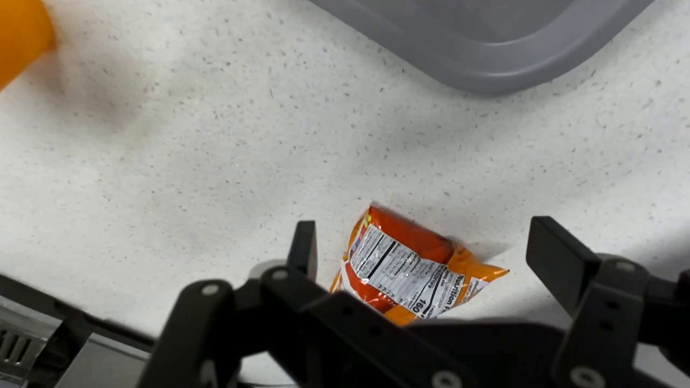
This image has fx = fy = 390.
the white speckled countertop at (226, 161) depth (mm)	274
the crinkly orange-and-red foil snack packet at (404, 269) depth from viewpoint (mm)	286
Distance (the crinkly orange-and-red foil snack packet at (404, 269), the point at (188, 87)) (mm)	188
distance camera to the point at (231, 66) (mm)	225
